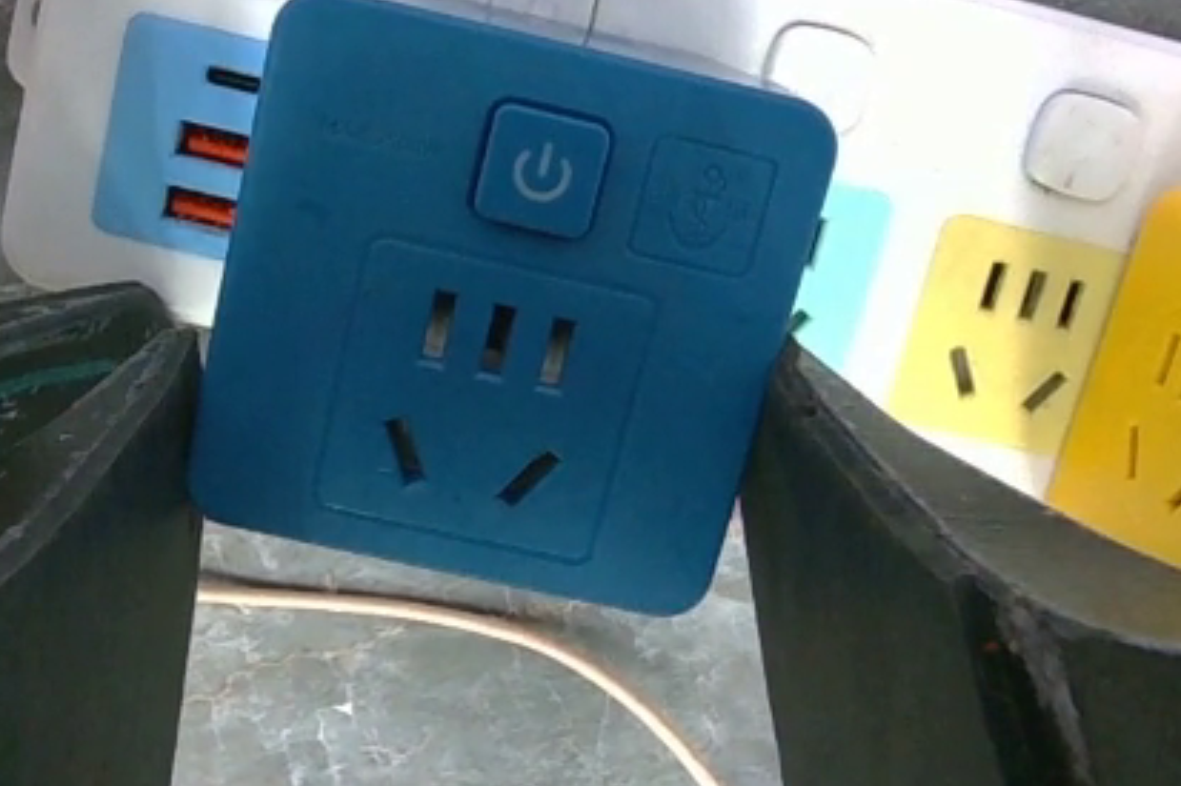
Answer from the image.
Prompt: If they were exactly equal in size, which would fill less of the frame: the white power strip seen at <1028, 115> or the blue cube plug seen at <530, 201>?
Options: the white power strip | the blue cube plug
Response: the white power strip

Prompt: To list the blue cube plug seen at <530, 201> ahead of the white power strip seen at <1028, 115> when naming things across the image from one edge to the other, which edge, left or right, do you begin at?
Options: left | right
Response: left

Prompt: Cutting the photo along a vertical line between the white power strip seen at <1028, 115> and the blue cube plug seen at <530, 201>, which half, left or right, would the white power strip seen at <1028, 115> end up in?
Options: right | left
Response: right

